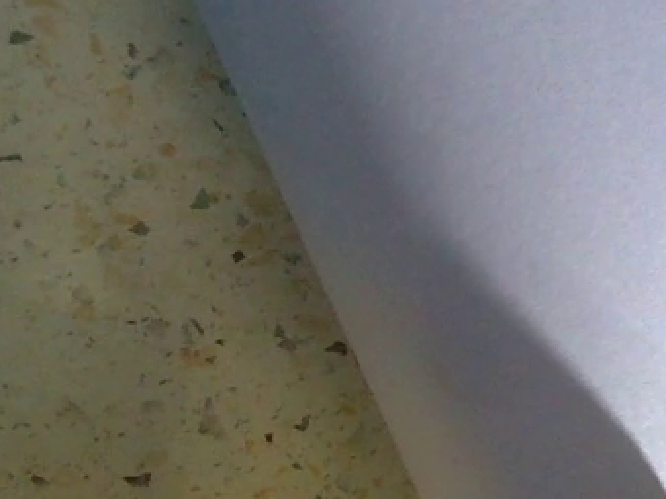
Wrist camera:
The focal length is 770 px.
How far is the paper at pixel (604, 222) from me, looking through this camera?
99mm
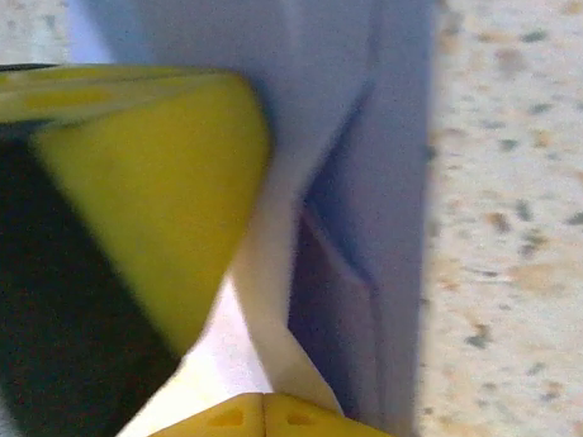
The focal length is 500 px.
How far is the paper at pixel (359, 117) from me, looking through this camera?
74mm
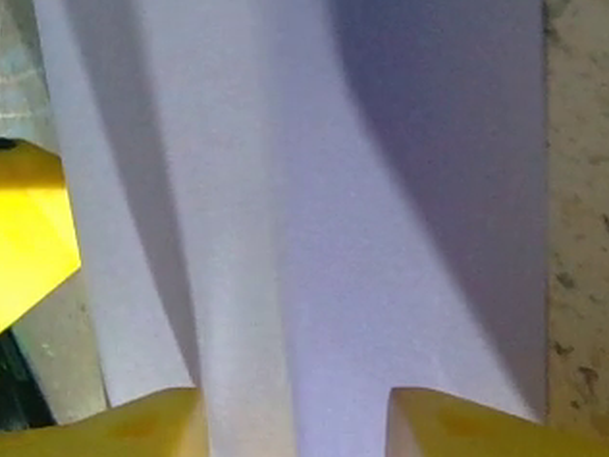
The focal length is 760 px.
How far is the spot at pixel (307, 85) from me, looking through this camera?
106mm
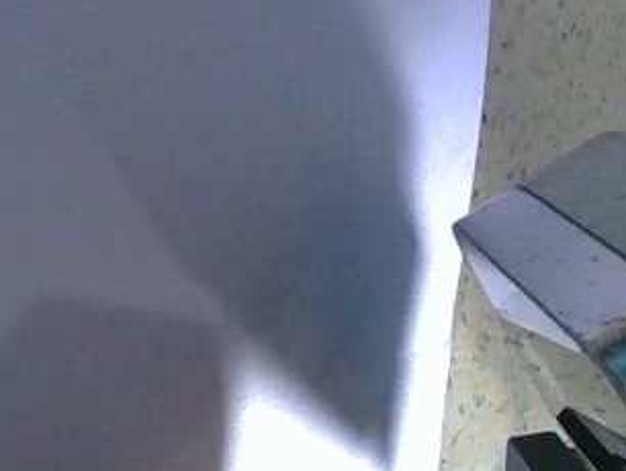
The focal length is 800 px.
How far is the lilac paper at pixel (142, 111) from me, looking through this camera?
109mm
